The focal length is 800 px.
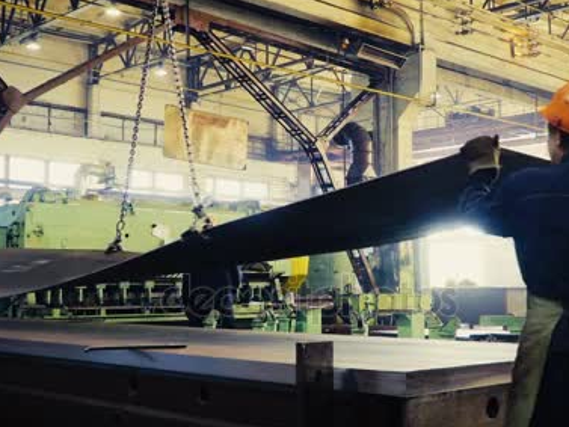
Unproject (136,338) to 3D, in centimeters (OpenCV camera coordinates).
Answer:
(-58, 49, 319)

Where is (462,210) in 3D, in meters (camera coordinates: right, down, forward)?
(0.53, -0.01, 2.35)

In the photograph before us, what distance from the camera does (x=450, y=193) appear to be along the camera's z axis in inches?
106

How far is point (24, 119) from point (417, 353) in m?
17.8

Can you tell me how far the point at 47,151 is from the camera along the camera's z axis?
60.9 feet

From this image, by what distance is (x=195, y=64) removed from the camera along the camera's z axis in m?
20.5

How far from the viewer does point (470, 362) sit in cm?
220

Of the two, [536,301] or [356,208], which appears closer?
[536,301]

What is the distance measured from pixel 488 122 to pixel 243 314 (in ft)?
42.3

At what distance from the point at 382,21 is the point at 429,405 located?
9.41 metres

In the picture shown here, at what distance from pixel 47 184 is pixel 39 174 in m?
0.31

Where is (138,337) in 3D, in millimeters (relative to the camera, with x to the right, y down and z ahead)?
(-596, 504, 3287)

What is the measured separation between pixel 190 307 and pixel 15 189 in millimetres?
12192

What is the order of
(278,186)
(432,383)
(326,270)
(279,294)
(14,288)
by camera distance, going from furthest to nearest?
(278,186), (326,270), (279,294), (14,288), (432,383)

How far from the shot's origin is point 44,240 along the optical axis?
8.05m

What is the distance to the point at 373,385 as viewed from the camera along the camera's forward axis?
1952 mm

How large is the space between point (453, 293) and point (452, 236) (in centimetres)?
893

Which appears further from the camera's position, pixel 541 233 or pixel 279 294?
pixel 279 294

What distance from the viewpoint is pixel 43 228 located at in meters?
8.06

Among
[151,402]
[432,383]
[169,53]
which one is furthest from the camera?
[169,53]

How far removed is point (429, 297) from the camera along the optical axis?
1103cm

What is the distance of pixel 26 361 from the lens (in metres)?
3.00

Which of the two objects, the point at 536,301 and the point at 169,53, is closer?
the point at 536,301
